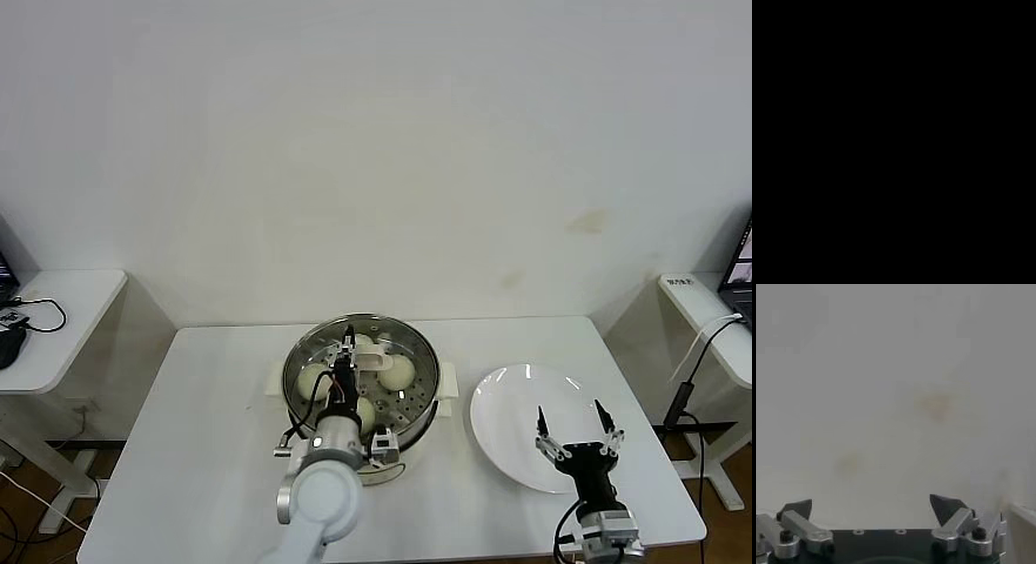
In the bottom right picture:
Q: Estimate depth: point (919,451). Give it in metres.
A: I'd say 0.679 metres.
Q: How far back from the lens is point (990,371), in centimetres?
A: Somewhere near 69.2 centimetres.
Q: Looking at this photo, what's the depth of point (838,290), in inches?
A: It's 24.0 inches away.
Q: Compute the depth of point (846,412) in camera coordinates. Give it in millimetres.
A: Roughly 637 millimetres.
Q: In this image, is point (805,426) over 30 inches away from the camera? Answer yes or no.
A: No
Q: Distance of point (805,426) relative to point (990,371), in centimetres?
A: Best guess: 43.1 centimetres.
